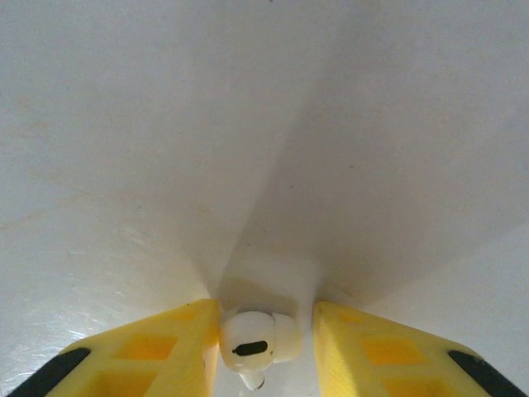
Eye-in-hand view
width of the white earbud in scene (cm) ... 2.0
